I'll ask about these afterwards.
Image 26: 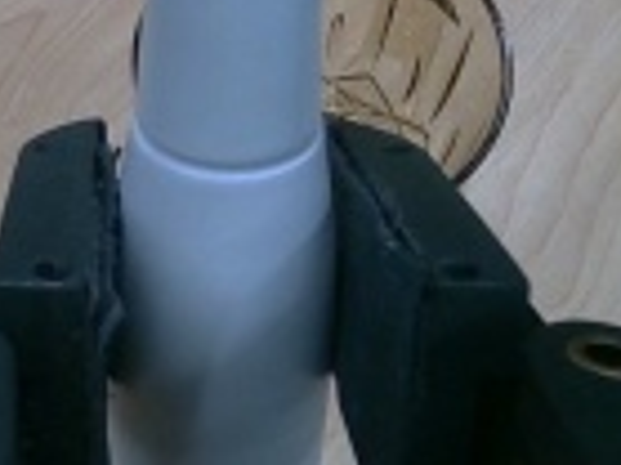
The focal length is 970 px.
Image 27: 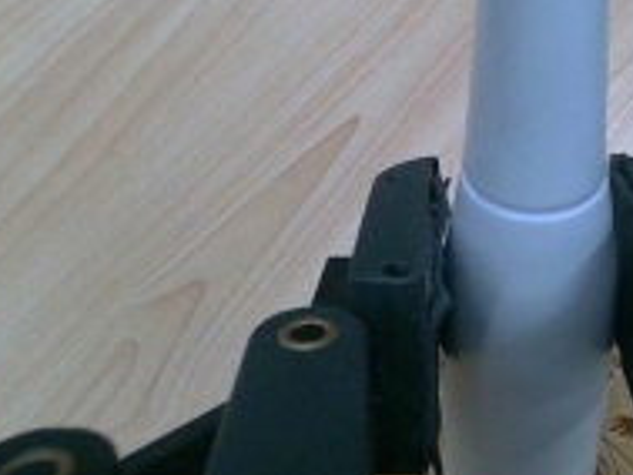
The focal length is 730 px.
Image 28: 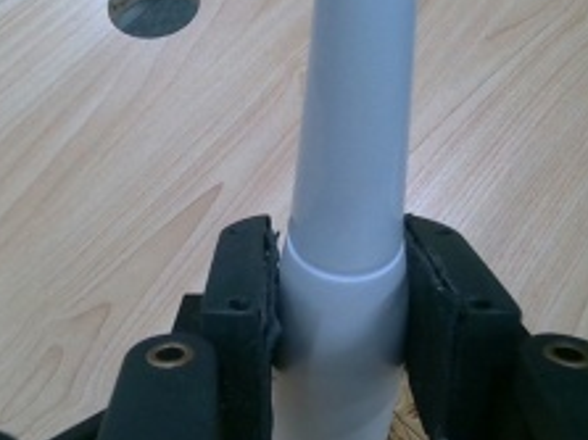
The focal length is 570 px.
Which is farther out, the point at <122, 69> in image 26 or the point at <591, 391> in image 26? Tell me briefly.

Looks like the point at <122, 69> in image 26.

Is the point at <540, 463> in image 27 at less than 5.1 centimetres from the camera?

no

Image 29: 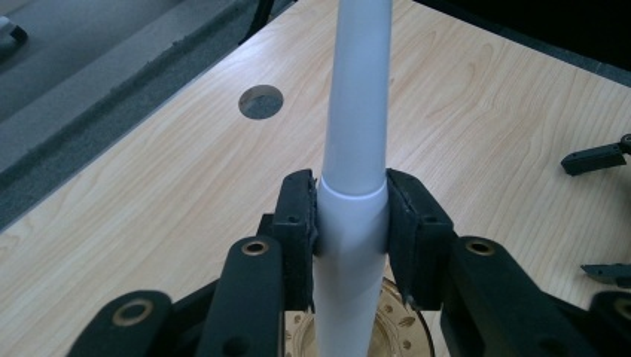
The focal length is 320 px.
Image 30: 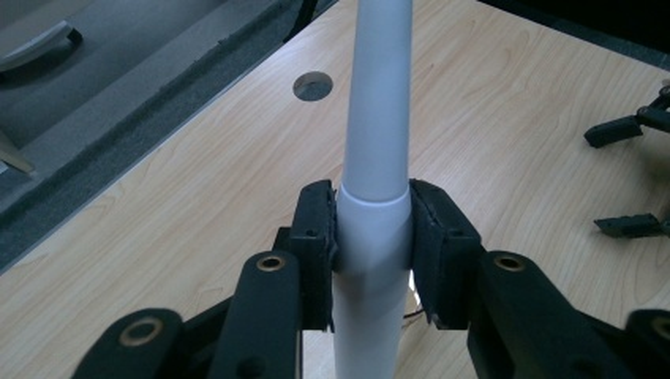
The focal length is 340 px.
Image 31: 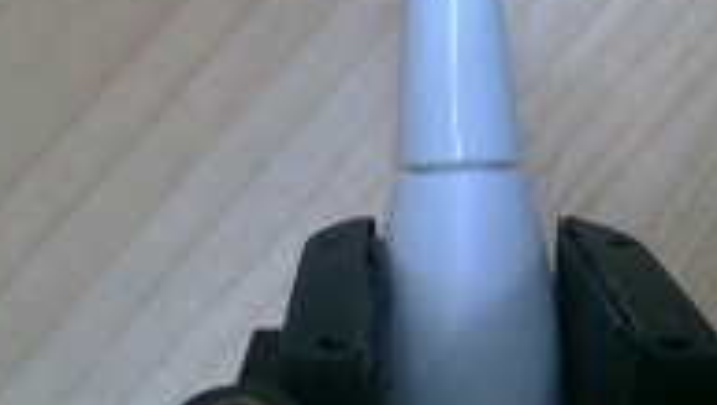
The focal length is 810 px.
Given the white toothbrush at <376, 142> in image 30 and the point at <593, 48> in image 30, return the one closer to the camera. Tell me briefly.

The white toothbrush at <376, 142> in image 30 is in front.

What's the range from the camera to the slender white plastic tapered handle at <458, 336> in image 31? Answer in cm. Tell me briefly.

Its depth is about 8.9 centimetres.

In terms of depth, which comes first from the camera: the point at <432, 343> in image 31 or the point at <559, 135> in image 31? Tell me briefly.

That's the point at <432, 343> in image 31.

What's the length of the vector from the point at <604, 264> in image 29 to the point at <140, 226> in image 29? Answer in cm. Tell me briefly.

Just about 39.1 centimetres.

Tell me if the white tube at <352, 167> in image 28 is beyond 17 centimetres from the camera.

no

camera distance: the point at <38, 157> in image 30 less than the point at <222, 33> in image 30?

yes

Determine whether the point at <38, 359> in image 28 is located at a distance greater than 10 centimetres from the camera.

yes

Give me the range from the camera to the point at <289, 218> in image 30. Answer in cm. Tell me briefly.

33.9 centimetres.

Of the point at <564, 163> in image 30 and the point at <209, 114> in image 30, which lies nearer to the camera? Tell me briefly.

The closer one is the point at <564, 163> in image 30.

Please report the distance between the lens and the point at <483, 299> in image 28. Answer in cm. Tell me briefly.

About 7.9 centimetres.

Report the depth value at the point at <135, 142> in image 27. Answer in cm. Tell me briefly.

Around 25.2 centimetres.

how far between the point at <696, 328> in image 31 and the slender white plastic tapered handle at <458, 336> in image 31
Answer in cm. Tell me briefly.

I get 2.5 centimetres.

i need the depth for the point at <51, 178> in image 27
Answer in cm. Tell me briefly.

25.3 centimetres.

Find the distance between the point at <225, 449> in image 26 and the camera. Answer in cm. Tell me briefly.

It's about 10.4 centimetres away.

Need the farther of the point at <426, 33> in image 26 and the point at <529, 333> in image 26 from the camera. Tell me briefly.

The point at <426, 33> in image 26 is the more distant one.

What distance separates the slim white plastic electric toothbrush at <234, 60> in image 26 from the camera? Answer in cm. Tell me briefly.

That's 8.4 centimetres.

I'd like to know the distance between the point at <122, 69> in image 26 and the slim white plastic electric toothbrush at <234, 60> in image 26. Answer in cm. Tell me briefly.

Roughly 23.4 centimetres in a straight line.

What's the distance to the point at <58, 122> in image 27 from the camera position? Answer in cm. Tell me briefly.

I'd say 26.0 centimetres.

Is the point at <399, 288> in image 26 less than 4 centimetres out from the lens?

no

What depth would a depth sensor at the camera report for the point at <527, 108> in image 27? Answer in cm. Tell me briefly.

Roughly 8.0 centimetres from the viewpoint.

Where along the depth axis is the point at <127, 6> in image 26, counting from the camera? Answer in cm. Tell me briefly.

Somewhere near 31.7 centimetres.

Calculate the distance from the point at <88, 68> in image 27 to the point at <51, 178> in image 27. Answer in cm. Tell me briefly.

~4.2 centimetres

